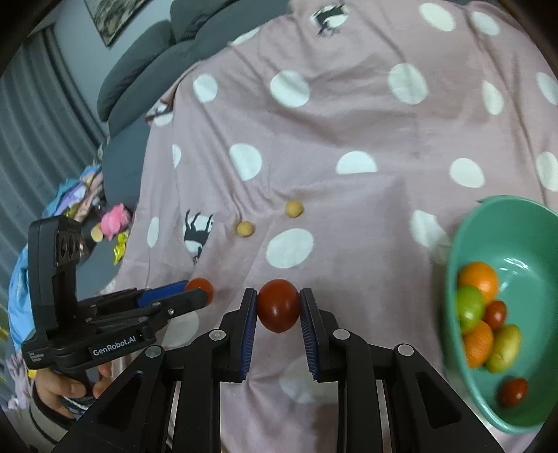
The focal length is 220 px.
### Let me know the depth of the surface at <248, 329>. Give it in inches. A rough figure will do. Leave out the unit.
3

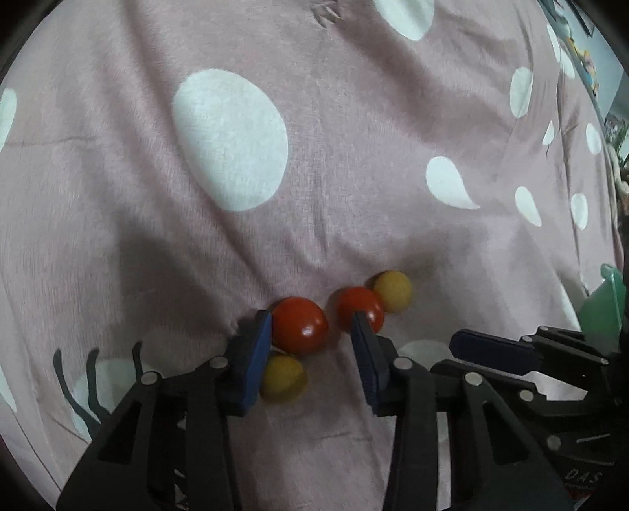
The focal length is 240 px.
### Let me know the depth of the surface at <142, 95>. Give it in inches. A rough figure will do. Leave out the unit.
3

